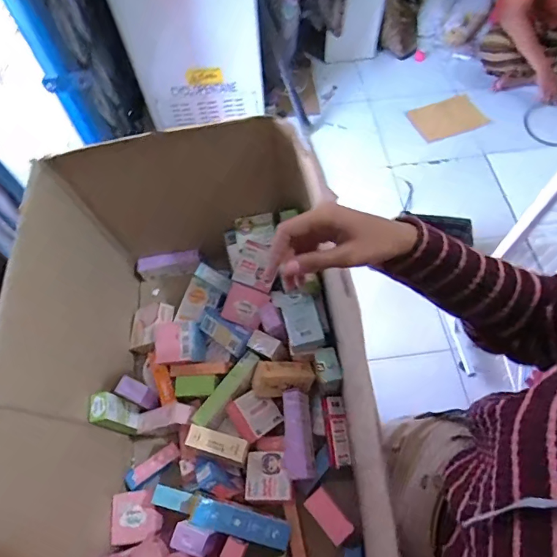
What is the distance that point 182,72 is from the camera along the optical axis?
149.9cm

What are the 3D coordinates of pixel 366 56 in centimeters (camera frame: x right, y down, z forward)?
(40.2, -100.8, 191.2)

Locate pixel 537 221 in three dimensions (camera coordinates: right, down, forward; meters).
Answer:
(0.591, -0.129, 0.963)

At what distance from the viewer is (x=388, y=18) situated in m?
1.92

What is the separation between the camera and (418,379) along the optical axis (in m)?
1.34

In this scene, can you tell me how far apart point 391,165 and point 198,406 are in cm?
135.3

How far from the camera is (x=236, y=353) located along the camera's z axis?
2.032ft

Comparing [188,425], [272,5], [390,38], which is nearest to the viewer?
[188,425]

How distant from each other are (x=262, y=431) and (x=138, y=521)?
0.650 ft

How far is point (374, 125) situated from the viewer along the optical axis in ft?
5.35

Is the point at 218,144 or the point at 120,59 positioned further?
the point at 120,59

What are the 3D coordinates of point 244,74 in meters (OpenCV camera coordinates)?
(-0.122, -0.730, 1.511)

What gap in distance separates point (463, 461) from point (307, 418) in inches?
10.07

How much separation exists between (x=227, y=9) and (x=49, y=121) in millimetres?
1150

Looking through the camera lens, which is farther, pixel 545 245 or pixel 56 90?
pixel 56 90

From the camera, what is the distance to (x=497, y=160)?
167.9 cm

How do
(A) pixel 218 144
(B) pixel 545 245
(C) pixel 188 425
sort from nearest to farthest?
(A) pixel 218 144, (C) pixel 188 425, (B) pixel 545 245

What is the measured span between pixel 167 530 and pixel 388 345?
899 mm

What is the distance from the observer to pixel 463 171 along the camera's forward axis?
168.5 centimetres

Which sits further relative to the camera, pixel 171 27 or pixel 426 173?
pixel 426 173

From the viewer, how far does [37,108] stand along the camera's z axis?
1.96 metres

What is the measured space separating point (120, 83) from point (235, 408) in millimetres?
1536

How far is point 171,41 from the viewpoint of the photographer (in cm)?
140.2
